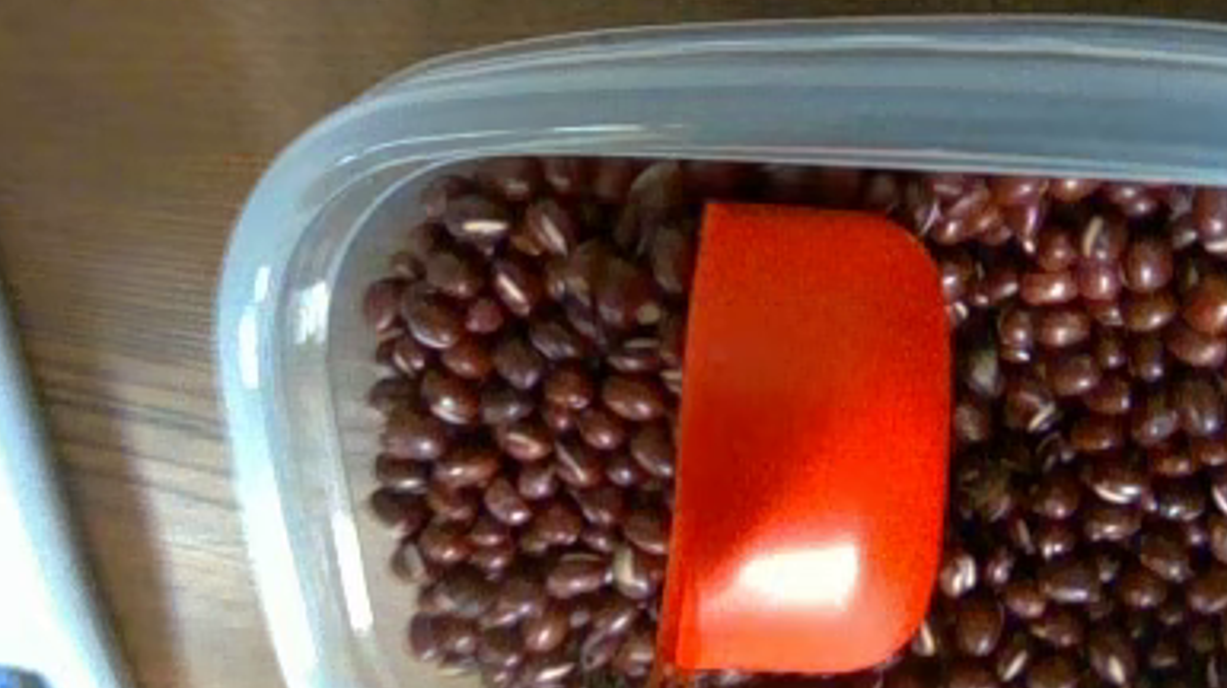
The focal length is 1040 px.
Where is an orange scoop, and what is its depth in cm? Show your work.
Pixel: (814, 434)
Edges: (794, 671), (833, 211)
Size in pixels = √((833 - 794)² + (671 - 211)²) = 462 px
True size ≈ 5.0 cm
Distance = focal length × true size / size in pixels = 1040 × 5.0 / 462 = 11.3 cm
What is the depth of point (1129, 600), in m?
0.137
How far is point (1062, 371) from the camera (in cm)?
12.5
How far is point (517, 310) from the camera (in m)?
0.132
